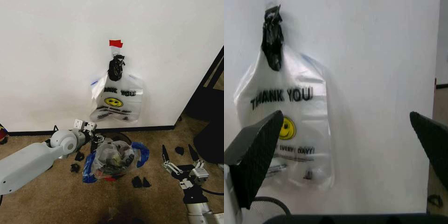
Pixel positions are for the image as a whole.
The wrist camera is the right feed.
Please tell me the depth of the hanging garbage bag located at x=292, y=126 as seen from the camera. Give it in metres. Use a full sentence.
From the lens, the hanging garbage bag located at x=292, y=126 is about 0.490 m away.
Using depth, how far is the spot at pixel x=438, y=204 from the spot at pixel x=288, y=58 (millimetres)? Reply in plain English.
Straight-line distance, the spot at pixel x=438, y=204 to the spot at pixel x=288, y=58: 771 mm.
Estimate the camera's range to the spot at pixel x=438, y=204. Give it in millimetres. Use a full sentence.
The spot at pixel x=438, y=204 sits 682 mm from the camera.
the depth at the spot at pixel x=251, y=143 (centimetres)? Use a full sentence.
In camera coordinates, the spot at pixel x=251, y=143 has a depth of 7.7 cm.
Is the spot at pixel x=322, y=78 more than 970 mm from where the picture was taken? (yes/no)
No.
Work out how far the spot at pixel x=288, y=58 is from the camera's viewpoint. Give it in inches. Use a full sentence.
The spot at pixel x=288, y=58 is at a depth of 18.3 in.
